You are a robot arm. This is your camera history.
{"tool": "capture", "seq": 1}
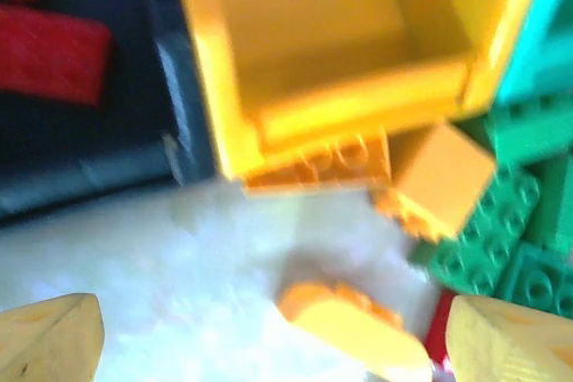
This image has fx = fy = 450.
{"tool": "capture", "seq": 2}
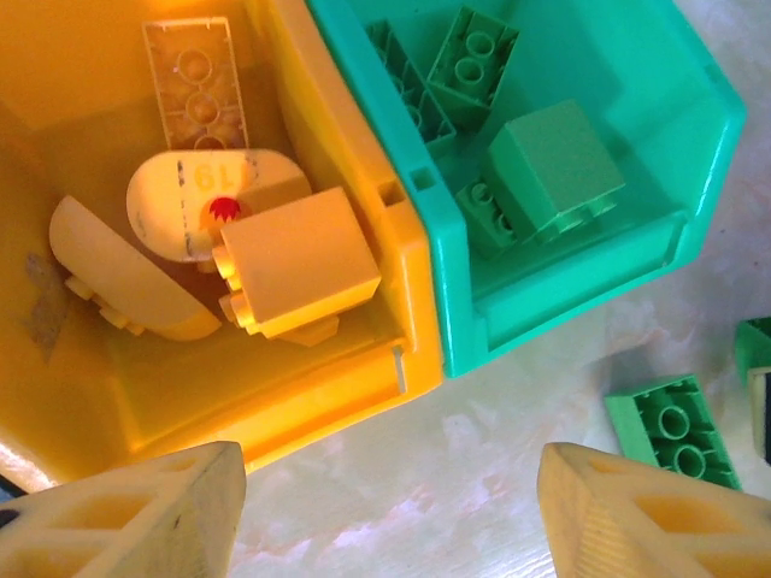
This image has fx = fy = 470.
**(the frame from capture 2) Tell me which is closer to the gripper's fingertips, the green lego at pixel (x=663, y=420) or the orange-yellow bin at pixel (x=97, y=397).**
the orange-yellow bin

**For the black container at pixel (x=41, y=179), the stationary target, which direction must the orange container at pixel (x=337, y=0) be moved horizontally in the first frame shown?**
left

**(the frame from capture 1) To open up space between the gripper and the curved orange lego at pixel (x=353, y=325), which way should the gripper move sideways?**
left

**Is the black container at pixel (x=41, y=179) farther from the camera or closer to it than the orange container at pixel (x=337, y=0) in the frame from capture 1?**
closer

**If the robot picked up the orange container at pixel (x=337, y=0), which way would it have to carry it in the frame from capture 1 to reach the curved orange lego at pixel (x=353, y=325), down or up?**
down

